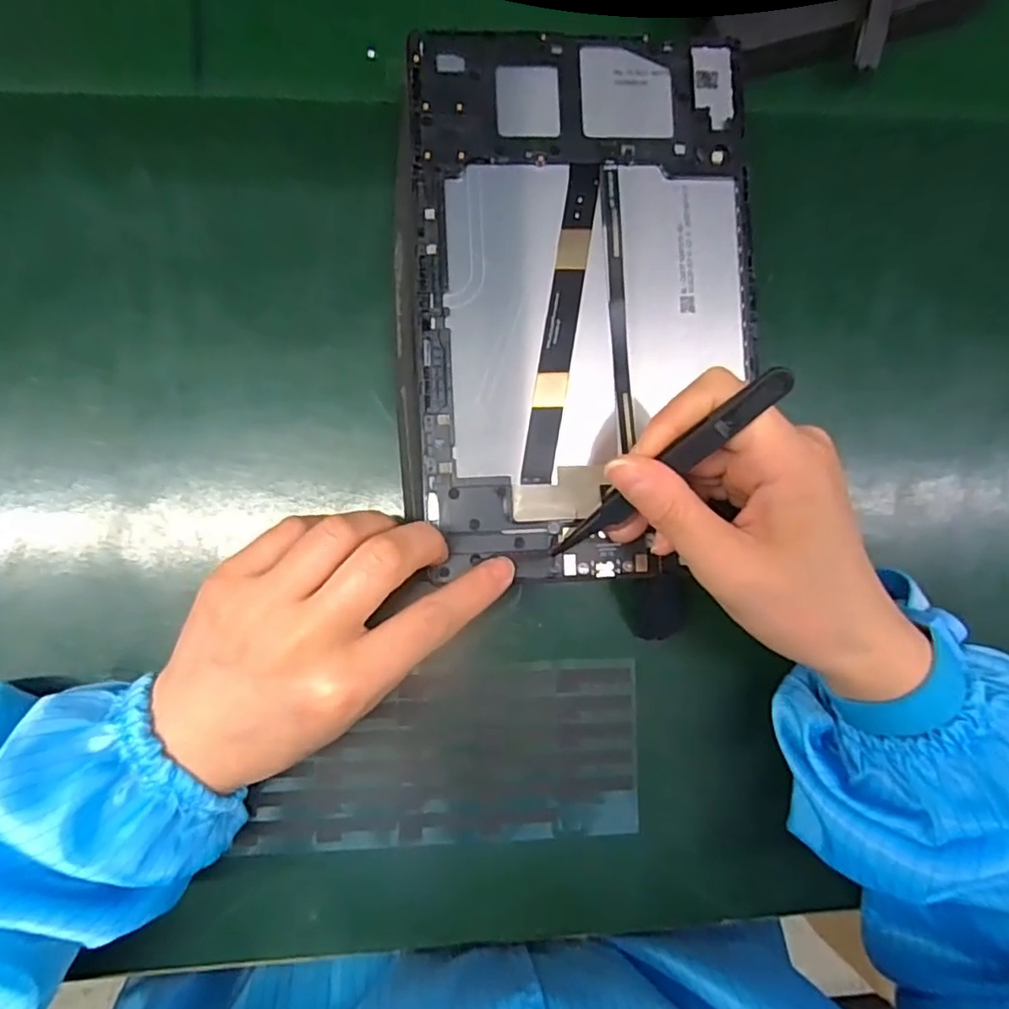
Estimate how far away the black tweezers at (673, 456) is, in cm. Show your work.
Edge pixels: (553, 555), (792, 372)
Actual size across the view: about 11.3 cm
Apparent size = sqrt((792 - 553)^2 + (555 - 372)^2) = 301 px
Focal length: about 610 px
Distance = focal length * actual size / apparent size = 610 * 11.3 / 301 = 22.9 cm
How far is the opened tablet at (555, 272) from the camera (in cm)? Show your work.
Edge pixels: (576, 37), (576, 580)
Actual size across the view: about 24.6 cm
Apparent size = 580 - 37 = 543 px
Distance = focal length * actual size / apparent size = 610 * 24.6 / 543 = 27.6 cm
